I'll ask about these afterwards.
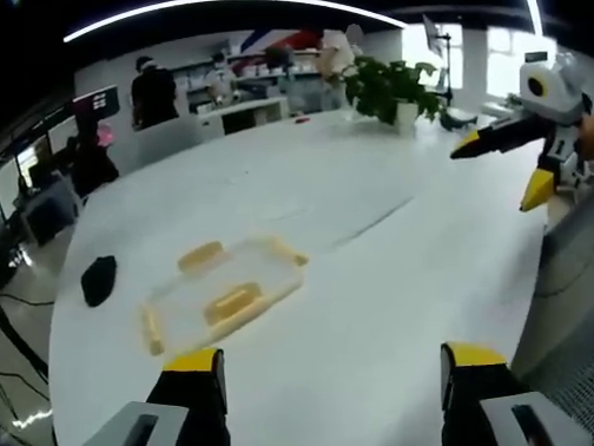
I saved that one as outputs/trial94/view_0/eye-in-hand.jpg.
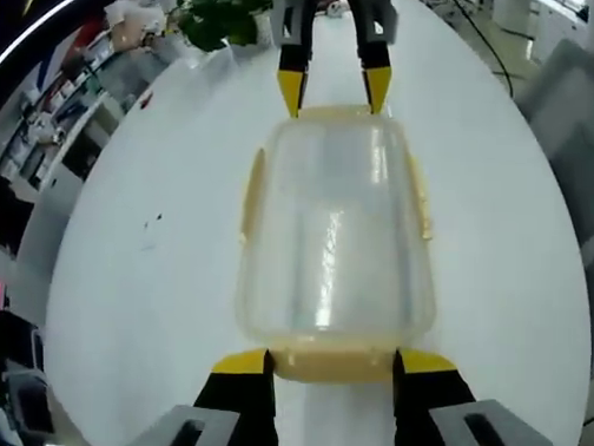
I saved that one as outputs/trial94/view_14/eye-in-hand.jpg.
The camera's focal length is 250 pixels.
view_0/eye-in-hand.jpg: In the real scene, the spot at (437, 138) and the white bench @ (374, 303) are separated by 73.4 cm, point to point.
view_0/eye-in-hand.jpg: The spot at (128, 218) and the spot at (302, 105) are 263.9 cm apart.
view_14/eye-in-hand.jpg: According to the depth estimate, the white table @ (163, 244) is 33.7 cm from the camera.
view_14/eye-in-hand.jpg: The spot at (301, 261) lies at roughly 20.8 cm from the camera.
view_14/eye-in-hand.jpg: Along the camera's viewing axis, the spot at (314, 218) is 22.1 cm out.
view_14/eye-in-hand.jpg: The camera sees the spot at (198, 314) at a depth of 26.5 cm.
